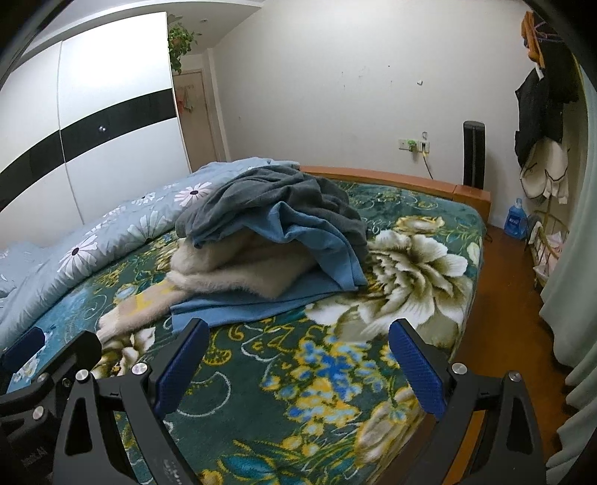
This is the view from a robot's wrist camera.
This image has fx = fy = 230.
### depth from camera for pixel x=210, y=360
~0.224 m.

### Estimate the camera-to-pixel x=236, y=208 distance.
~0.252 m.

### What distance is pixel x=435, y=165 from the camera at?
~1.347 m.

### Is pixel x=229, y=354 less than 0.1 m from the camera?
No.

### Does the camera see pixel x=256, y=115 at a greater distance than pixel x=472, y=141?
Yes.

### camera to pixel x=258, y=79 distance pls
~2.017 m.

